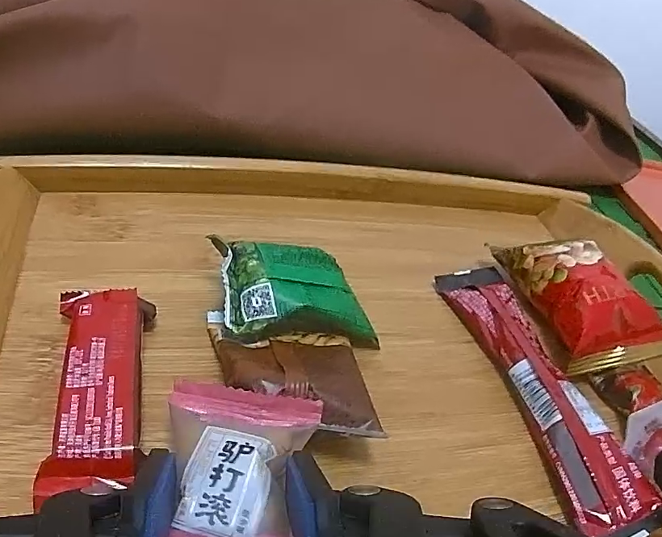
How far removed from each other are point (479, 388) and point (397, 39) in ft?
1.043

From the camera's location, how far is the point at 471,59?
48.2 centimetres

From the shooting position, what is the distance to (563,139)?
44.6cm

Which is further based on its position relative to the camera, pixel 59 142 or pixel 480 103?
pixel 480 103

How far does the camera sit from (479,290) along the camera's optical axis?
27.2 centimetres

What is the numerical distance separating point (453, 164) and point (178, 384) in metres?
0.279

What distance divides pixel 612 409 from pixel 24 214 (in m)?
0.284

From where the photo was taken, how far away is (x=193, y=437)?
15.9 centimetres

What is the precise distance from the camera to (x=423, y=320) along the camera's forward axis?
0.867ft

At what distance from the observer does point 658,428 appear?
0.645ft

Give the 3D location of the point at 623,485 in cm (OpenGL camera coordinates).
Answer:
(10.8, -7.4, -18.8)

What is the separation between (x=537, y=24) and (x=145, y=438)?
21.23 inches

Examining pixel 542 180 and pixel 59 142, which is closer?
pixel 59 142

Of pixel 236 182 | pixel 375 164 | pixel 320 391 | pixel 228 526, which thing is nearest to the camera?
pixel 228 526

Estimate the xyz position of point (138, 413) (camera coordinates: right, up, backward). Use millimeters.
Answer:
(-59, -45, -176)

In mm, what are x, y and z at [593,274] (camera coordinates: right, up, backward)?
(121, -1, -259)

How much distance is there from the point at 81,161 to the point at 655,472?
11.33 inches

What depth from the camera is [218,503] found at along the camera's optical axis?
0.472 feet

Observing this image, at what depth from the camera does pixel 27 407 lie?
7.12 inches

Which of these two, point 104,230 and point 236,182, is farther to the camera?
point 236,182

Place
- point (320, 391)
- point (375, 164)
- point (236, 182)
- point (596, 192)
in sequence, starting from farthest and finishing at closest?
1. point (596, 192)
2. point (375, 164)
3. point (236, 182)
4. point (320, 391)

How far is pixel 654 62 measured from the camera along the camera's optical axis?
39.97 inches

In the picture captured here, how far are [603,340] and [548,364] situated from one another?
2.9cm
